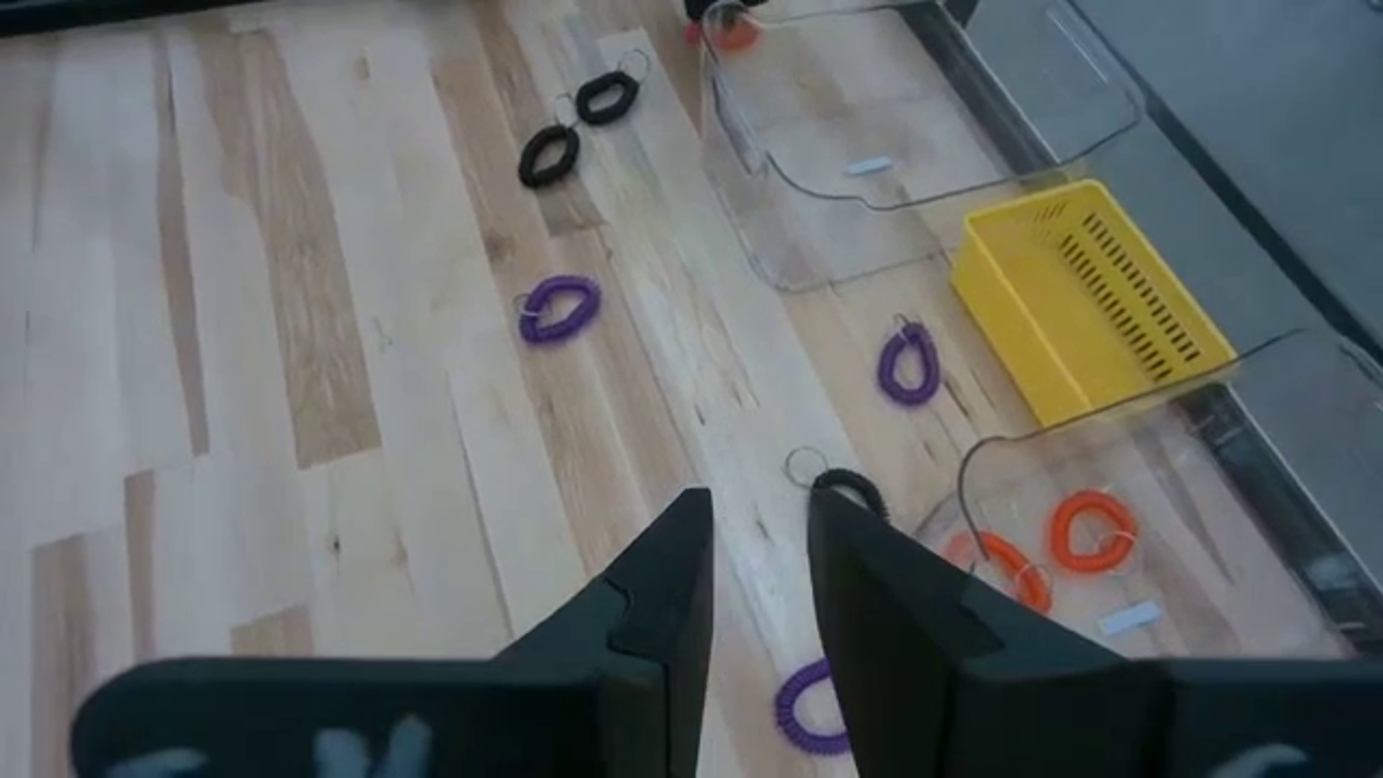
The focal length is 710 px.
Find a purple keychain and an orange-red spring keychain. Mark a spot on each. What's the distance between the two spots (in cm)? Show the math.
Purple keychain: pixel (541, 333), depth ~ 43.7 cm
Orange-red spring keychain: pixel (1088, 500), depth ~ 42.0 cm
Offset across the image ~ 34.7 cm
Depth offset = 43.7 - 42.0 = 1.7 cm
Straight-line distance = sqrt(offset across the image**2 + depth offset**2) = sqrt(34.7**2 + 1.7**2) = 34.7 cm
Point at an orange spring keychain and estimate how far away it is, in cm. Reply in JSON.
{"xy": [1016, 562], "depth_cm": 40.0}
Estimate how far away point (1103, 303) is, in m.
0.48
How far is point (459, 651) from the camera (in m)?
0.36
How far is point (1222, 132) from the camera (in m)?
1.89
